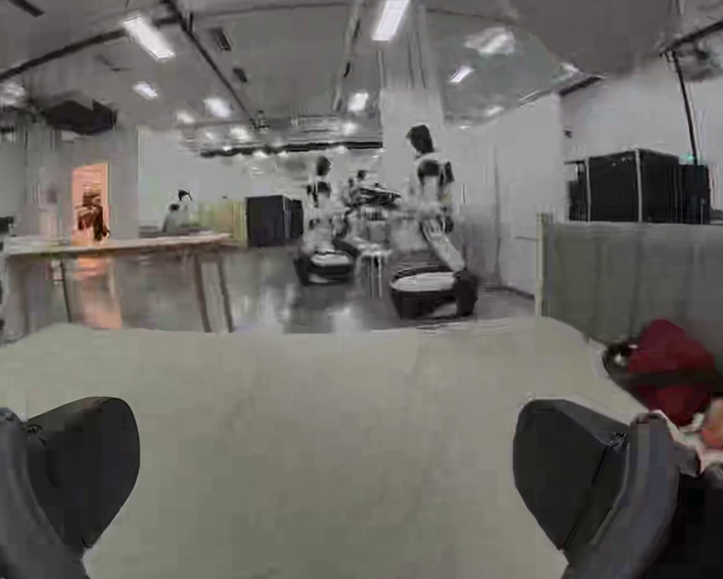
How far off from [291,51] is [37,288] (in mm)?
6789

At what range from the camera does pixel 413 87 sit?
537.2cm

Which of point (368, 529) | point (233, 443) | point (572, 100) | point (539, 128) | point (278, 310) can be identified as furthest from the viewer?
point (572, 100)

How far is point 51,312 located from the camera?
2067 millimetres

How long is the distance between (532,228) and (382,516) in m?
2.930

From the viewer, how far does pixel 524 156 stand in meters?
2.673

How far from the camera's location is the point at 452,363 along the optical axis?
33.76 inches

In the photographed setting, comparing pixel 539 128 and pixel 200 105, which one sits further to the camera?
pixel 200 105

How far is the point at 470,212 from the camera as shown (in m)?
3.833

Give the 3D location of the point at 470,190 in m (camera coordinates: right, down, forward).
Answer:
(1.325, -1.150, 3.773)

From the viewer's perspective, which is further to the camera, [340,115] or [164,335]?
[340,115]

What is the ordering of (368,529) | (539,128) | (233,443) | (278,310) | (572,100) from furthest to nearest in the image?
(572,100)
(278,310)
(539,128)
(233,443)
(368,529)

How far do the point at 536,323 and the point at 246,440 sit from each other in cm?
98.0

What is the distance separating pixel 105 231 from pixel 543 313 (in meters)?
7.836

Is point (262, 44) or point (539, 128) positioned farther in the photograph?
point (262, 44)

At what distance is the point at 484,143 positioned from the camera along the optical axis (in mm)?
3269

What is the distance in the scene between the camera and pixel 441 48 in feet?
19.803

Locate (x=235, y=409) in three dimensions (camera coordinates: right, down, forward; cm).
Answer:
(-25.8, 26.0, 64.7)

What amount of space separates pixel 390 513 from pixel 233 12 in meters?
7.234

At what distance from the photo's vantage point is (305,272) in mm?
3870

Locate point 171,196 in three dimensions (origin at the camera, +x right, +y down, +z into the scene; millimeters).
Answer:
(-4377, -2064, 6659)

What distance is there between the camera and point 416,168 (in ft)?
8.044

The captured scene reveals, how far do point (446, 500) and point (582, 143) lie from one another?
8.594 meters
